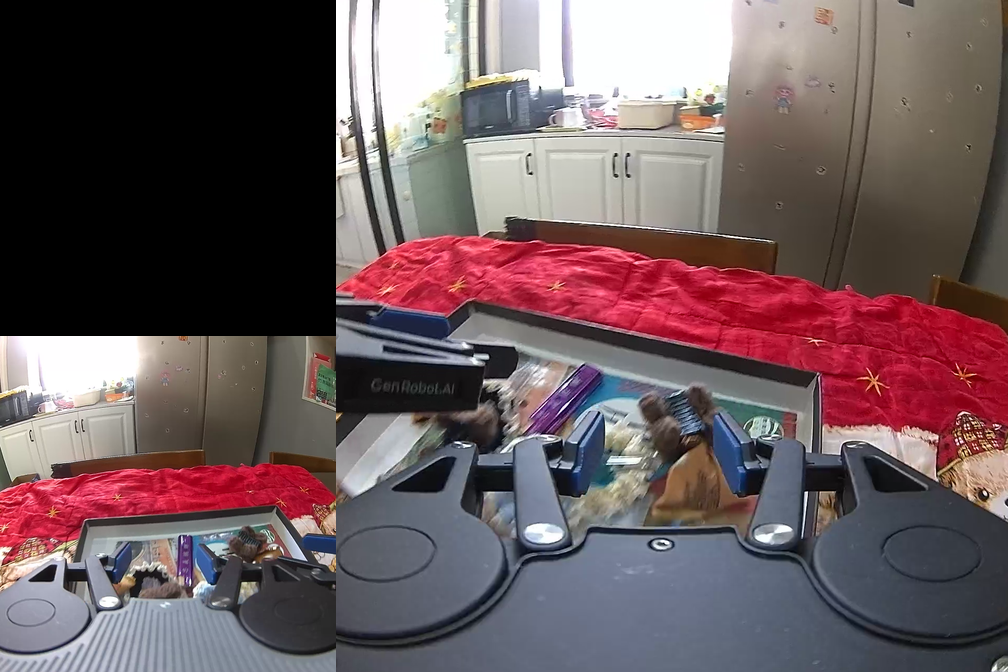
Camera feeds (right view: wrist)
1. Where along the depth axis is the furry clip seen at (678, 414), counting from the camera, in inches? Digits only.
9.6
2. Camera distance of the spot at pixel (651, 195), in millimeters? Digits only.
1620
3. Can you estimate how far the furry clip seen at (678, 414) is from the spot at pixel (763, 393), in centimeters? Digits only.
7.8
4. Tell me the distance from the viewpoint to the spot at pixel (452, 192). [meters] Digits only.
1.853
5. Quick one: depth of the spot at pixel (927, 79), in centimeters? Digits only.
79.2
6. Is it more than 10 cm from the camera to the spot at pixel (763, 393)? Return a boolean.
true
